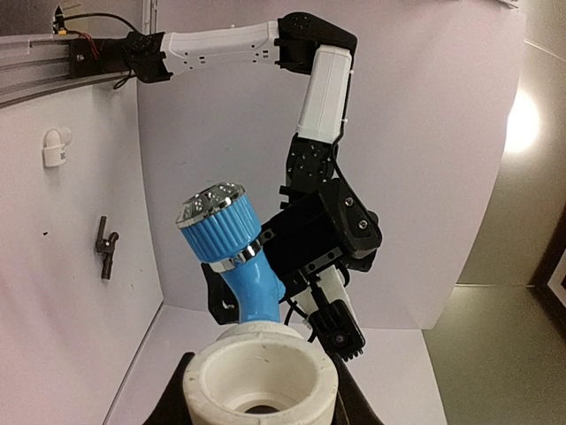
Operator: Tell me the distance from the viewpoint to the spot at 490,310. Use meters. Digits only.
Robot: 1.170
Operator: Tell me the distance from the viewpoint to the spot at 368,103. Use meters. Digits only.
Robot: 0.651
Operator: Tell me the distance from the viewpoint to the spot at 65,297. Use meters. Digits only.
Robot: 0.462
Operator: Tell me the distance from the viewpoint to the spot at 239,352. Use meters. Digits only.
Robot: 0.069
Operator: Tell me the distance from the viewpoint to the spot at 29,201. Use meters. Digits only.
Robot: 0.364
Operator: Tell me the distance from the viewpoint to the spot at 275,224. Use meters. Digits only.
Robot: 0.255
